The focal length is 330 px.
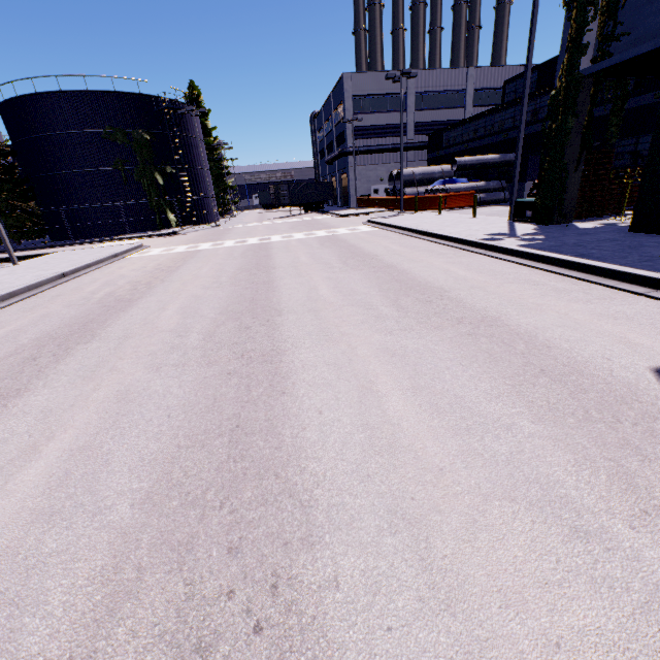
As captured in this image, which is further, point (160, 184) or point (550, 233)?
point (160, 184)

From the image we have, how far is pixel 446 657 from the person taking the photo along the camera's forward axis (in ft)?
5.63

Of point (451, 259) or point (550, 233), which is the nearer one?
point (451, 259)

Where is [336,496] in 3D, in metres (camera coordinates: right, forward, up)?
(0.05, 2.68, -1.35)

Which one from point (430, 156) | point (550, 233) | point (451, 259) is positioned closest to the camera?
point (451, 259)

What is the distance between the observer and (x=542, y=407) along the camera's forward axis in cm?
347

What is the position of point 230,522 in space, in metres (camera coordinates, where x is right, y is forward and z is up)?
(-0.77, 2.55, -1.49)

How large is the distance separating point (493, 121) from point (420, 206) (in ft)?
36.5

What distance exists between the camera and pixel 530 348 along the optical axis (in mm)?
4688

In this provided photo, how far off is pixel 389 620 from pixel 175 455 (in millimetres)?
2381

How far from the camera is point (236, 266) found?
12.6m

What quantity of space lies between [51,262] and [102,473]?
1862cm

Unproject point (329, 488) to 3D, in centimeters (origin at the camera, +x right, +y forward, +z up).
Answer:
(0, 276, -133)

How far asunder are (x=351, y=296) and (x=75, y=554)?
6.30 m

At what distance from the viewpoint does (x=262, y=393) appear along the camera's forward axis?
420cm

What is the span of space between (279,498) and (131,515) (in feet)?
3.98

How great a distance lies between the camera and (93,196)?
1242 inches

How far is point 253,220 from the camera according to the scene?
133 ft

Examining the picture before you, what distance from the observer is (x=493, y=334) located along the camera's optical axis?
520 centimetres

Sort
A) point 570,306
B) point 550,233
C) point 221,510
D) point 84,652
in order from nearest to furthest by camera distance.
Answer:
point 84,652 → point 221,510 → point 570,306 → point 550,233

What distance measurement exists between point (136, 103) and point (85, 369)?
36.4m

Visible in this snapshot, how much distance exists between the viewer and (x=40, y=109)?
28812 millimetres

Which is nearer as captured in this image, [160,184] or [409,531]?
[409,531]
